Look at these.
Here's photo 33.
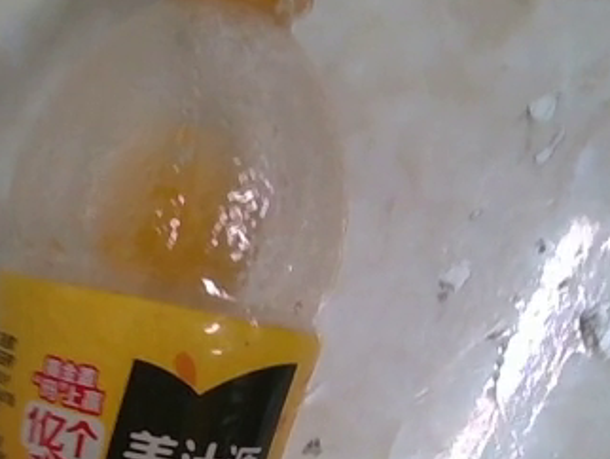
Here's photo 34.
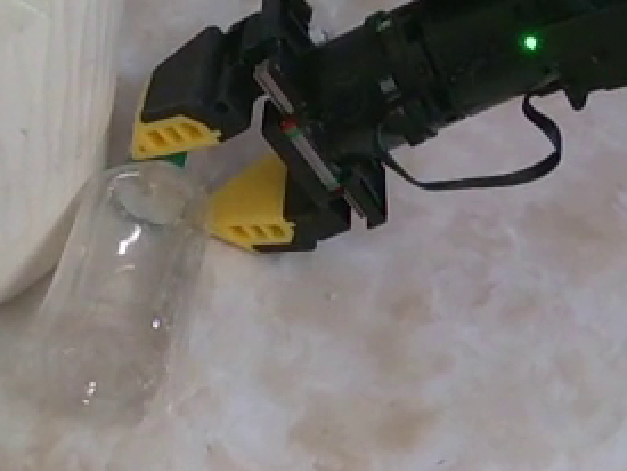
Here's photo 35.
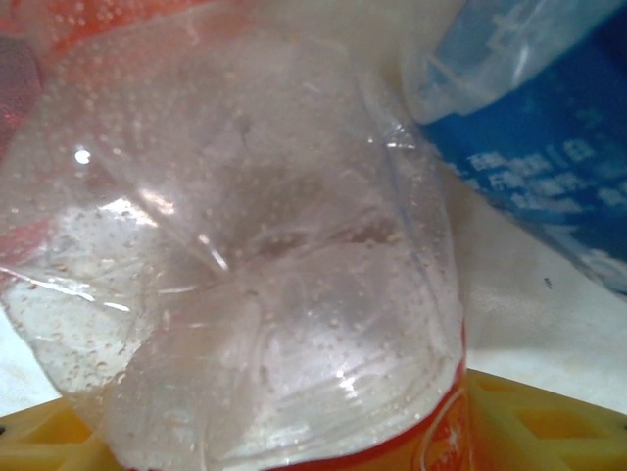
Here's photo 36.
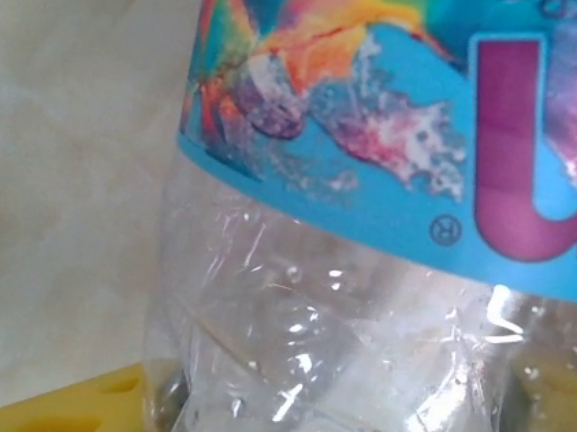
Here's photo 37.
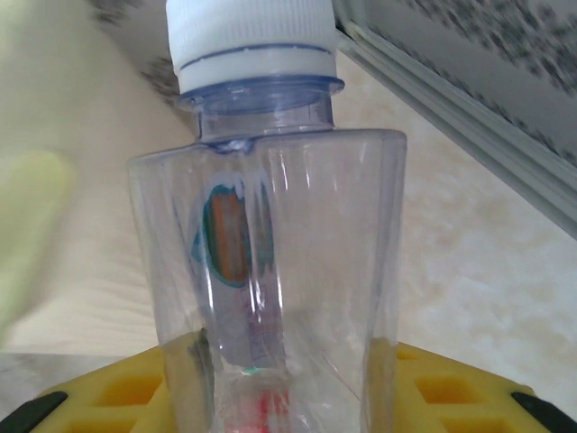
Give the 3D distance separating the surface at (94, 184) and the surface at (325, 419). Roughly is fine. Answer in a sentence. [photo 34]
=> They're about 16 cm apart.
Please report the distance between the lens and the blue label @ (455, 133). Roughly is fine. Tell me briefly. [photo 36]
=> 5 cm or so.
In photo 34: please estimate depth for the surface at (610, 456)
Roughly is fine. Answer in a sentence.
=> That's 42 cm.
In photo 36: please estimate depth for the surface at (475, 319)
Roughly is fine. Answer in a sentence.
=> The surface at (475, 319) sits about 6 cm away.
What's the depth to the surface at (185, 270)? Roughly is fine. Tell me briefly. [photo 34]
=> Looks like 44 cm.
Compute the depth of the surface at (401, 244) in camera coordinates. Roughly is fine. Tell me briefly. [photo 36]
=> Somewhere near 6 cm.
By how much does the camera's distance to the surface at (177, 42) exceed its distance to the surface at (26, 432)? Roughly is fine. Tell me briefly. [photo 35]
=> About 2 cm further away.
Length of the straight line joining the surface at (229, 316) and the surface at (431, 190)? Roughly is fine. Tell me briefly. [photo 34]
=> Just about 15 cm.
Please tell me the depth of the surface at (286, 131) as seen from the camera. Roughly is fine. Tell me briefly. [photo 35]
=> 8 cm.
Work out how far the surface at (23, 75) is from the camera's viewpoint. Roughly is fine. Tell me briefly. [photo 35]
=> Around 9 cm.
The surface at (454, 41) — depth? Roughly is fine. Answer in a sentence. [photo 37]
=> The surface at (454, 41) sits about 39 cm away.
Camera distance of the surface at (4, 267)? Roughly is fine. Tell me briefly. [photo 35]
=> Approximately 8 cm.
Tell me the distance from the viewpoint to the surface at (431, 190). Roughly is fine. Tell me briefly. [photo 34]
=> Estimated at 51 cm.
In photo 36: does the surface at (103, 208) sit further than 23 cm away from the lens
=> no
